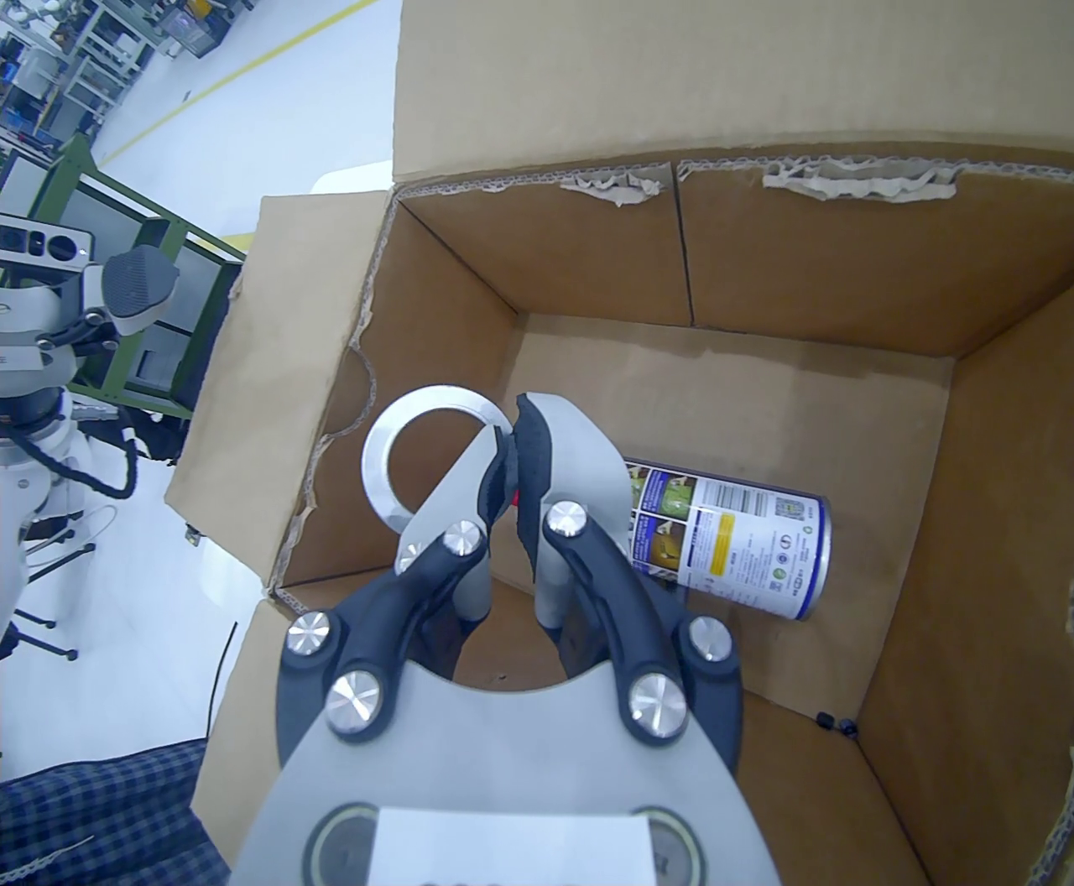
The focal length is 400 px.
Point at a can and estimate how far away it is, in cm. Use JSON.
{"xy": [755, 545], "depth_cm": 18.6}
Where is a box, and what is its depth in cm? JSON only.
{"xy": [784, 241], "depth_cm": 16.3}
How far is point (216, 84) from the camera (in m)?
2.578
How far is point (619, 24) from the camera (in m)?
0.140
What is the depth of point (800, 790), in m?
0.149
